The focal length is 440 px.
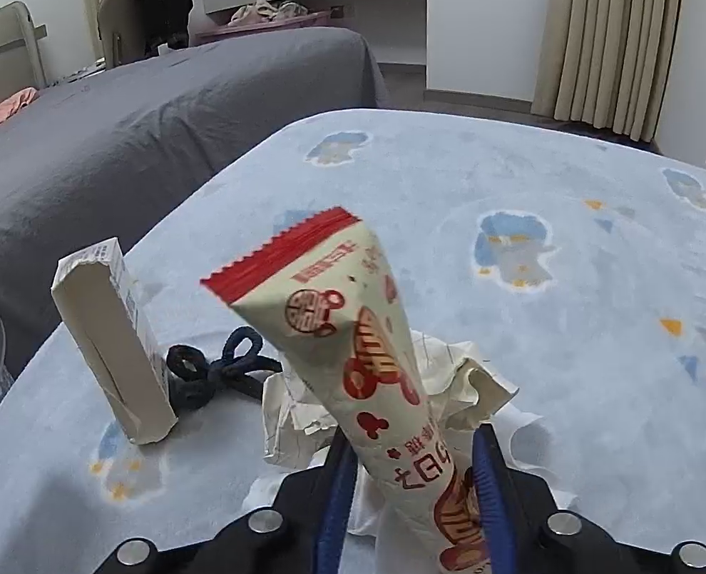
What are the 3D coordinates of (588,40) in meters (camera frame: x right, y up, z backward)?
(0.879, 1.022, -1.363)

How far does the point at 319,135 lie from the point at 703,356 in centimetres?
39.5

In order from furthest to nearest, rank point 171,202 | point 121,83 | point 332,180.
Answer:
point 121,83 > point 171,202 > point 332,180

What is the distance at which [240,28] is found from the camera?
201.4 centimetres

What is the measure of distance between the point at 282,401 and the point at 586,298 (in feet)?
0.579

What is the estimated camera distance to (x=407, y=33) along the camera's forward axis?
7.270 ft

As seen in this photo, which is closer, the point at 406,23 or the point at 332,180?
the point at 332,180

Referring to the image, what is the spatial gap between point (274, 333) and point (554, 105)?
192.3 cm

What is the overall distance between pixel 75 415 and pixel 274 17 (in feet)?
7.970

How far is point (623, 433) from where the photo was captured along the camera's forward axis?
0.155 m

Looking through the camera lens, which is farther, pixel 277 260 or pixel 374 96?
pixel 374 96

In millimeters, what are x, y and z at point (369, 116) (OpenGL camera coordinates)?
(14, 195, -476)

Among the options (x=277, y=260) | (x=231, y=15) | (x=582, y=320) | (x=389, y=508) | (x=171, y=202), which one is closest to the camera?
(x=277, y=260)

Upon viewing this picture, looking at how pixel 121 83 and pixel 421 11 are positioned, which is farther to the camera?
pixel 421 11

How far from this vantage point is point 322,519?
75 mm

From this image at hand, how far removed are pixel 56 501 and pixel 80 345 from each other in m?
0.084

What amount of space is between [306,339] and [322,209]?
0.246 m

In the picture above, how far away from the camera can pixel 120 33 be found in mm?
1607

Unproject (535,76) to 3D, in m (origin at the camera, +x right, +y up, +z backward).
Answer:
(0.765, 0.962, -1.666)

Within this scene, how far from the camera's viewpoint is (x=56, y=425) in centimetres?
18.9

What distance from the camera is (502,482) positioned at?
81 millimetres

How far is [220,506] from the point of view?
0.503 feet

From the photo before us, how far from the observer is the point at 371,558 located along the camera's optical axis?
0.434 ft
